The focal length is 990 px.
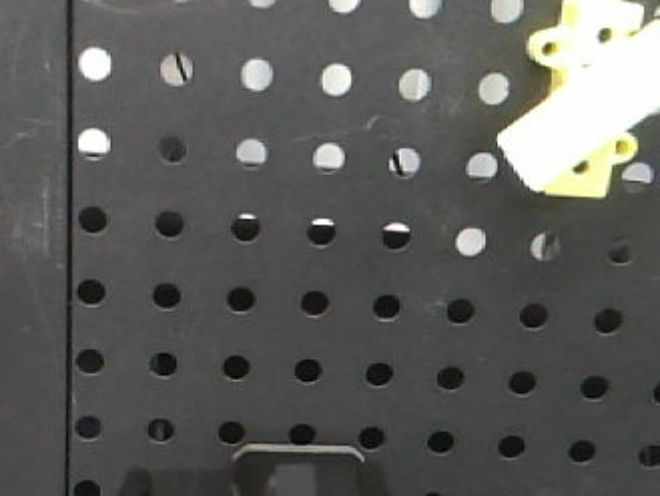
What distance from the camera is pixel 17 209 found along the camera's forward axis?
19.5 cm

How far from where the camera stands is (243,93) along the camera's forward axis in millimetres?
194

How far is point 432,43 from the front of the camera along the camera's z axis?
195mm

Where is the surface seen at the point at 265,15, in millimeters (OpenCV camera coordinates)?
(-12, -44, 190)

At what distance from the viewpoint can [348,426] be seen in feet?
0.716

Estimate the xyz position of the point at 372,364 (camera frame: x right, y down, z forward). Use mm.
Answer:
(10, 27, 229)

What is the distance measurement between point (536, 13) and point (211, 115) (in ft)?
0.214

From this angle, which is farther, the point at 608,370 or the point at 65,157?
the point at 608,370

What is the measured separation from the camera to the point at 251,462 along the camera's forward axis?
21.6cm

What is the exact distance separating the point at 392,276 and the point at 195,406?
0.051 m

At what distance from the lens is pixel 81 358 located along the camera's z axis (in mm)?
209

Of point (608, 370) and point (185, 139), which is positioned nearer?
point (185, 139)

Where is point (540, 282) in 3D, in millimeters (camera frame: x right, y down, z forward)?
(44, 7, 212)

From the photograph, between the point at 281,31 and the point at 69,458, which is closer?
the point at 281,31

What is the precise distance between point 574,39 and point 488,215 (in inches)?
1.51

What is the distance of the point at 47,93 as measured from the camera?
0.189m

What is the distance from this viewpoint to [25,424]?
0.209 meters

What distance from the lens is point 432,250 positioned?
0.682 ft

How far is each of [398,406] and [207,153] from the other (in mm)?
70

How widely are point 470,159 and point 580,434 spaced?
68mm

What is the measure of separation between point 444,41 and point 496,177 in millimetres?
30
